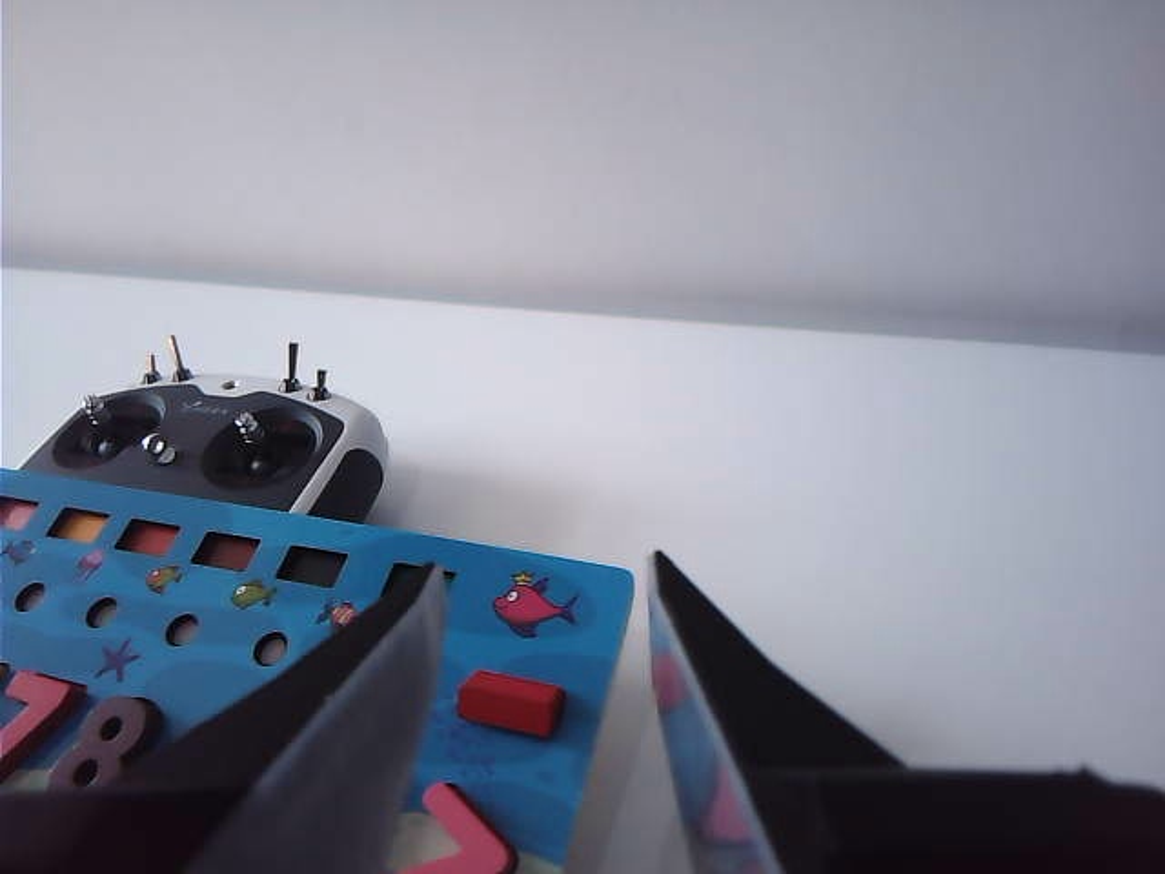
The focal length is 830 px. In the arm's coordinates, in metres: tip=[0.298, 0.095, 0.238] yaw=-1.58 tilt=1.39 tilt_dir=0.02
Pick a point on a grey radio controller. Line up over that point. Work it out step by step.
Grey radio controller: at (210, 447)
Where the gripper would land: below the image
Gap right in the image ≈ -0.176 m
Gap up in the image ≈ 0.204 m
Image right, in the arm's axes = (cos(yaw), sin(yaw)) = (cos(-1.58), sin(-1.58)) = (-0.009, -1.000)
Image up, in the arm's axes = (-sin(yaw), cos(yaw)) = (1.000, -0.009)
Move = gap right × image right + gap up × image up = -0.176 × (-0.009, -1.000) + 0.204 × (1.000, -0.009) = (0.206, 0.174) m
New position = tip + move = (0.298, 0.095) + (0.206, 0.174) = (0.504, 0.269) m
Length of the move = √(0.206² + 0.174²) = 0.270 m
Lined up before moving (within 0.02 m)? 0.270 ≥ 0.02, so no
